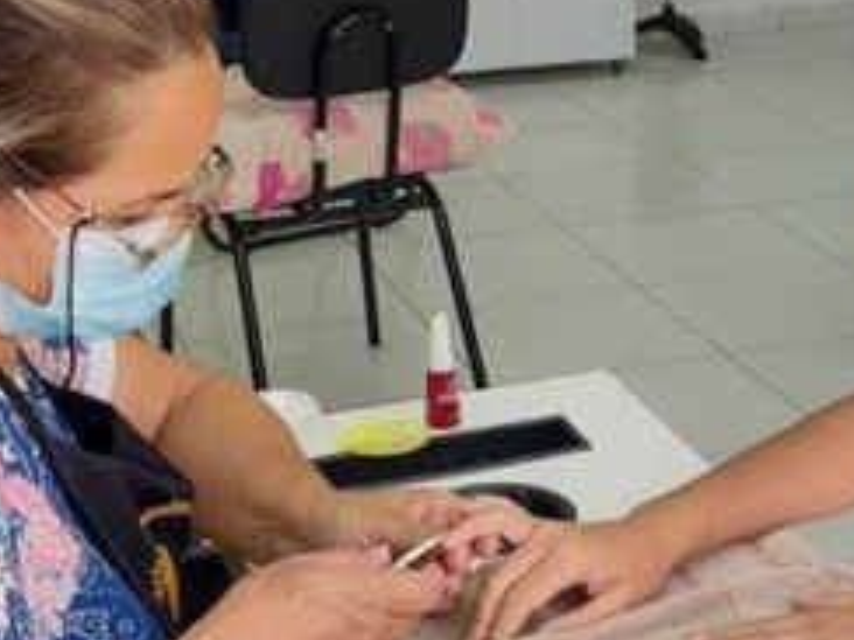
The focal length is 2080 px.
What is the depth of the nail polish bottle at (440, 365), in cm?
181.5
